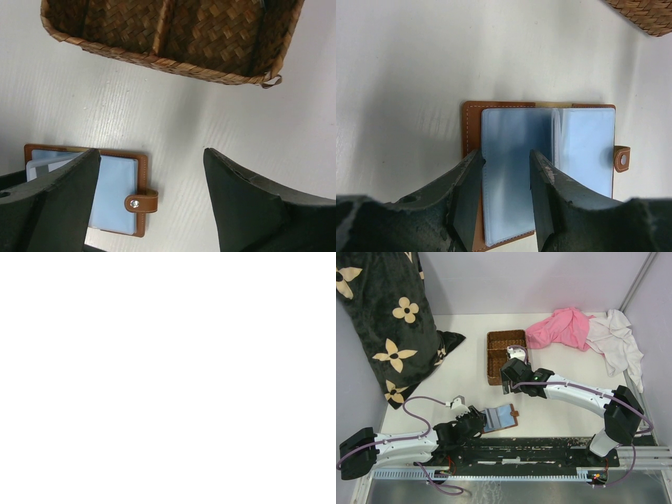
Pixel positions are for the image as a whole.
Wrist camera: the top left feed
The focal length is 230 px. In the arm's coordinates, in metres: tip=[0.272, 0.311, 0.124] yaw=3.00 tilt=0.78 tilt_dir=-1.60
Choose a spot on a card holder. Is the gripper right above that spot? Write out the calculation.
Card holder: pixel (115, 189)
Where the gripper would land: (162, 129)
Error right in the image ≈ -0.055 m
Error up in the image ≈ -0.072 m
Image right, in the arm's axes = (cos(yaw), sin(yaw)) = (cos(3.00), sin(3.00)) = (-0.990, 0.141)
Image up, in the arm's axes = (-sin(yaw), cos(yaw)) = (-0.141, -0.990)
Move = error right * image right + error up * image up = -0.055 * (-0.990, 0.141) + (-0.072) * (-0.141, -0.990) = (0.065, 0.064) m
Goal = tip + move = (0.272, 0.311) + (0.065, 0.064) = (0.337, 0.375) m
Length of the move = sqrt(0.065^2 + 0.064^2) = 0.091 m
Lined up (within 0.02 m)? 0.091 >= 0.02, so no
